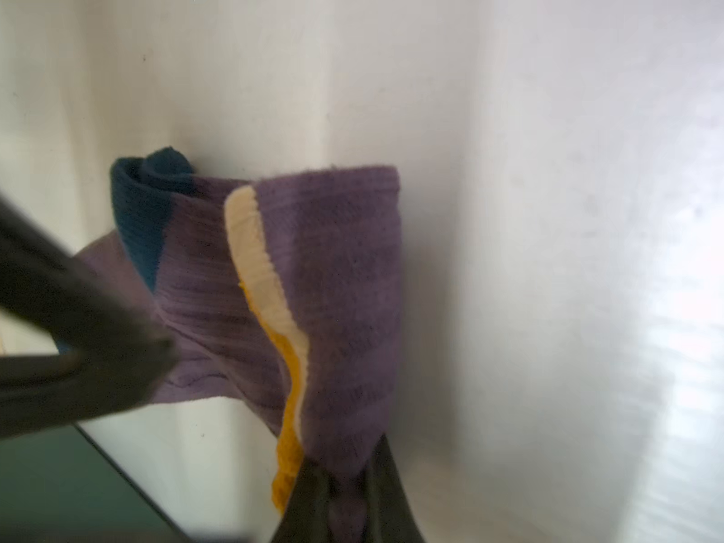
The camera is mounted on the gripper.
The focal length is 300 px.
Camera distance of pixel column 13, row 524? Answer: 18.4 cm
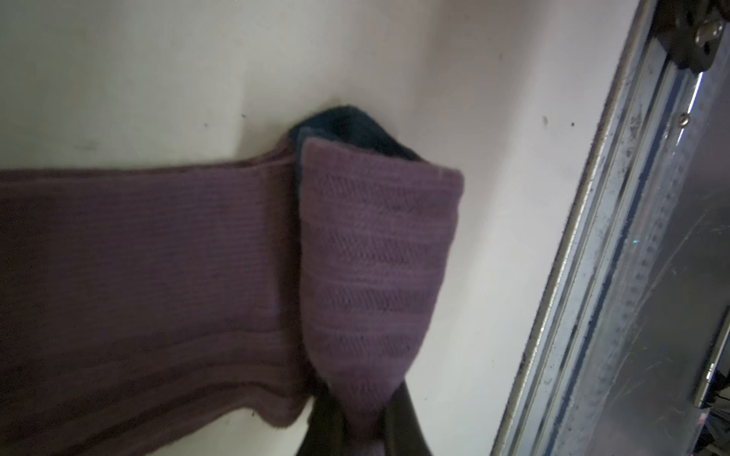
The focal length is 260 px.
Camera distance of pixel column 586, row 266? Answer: 17.8 cm
